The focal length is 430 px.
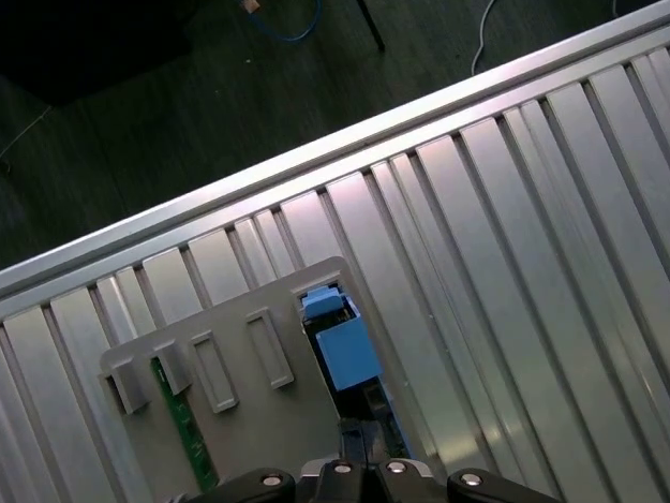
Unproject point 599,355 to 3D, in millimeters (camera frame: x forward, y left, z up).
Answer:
(341, -216, -85)

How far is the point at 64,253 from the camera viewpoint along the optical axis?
0.333m

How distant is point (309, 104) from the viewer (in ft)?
3.809

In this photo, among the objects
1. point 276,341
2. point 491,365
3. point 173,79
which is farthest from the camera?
point 173,79

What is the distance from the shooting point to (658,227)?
13.67 inches

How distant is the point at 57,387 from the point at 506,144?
1.350 ft

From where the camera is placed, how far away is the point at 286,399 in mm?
324

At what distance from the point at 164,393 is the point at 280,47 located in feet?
3.626

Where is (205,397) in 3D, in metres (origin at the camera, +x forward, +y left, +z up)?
(0.323, 0.100, -0.112)

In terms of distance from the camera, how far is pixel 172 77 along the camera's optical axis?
1.158 m

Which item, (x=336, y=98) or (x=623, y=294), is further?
(x=336, y=98)

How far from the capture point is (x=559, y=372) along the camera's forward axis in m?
0.342

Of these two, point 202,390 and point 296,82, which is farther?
point 296,82

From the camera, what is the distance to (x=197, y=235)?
0.338 meters

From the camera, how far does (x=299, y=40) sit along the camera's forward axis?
1182 millimetres

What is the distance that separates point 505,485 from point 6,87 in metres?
1.473

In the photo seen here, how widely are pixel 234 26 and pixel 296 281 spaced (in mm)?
1096

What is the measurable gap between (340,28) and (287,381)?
3.720 feet

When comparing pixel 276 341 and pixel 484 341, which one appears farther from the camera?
pixel 484 341

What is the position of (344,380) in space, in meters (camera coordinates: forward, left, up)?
(0.178, -0.004, -0.054)

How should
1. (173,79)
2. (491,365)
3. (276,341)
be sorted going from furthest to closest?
(173,79) → (491,365) → (276,341)

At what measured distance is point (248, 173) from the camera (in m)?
0.341

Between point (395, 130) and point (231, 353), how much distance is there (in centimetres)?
22.2
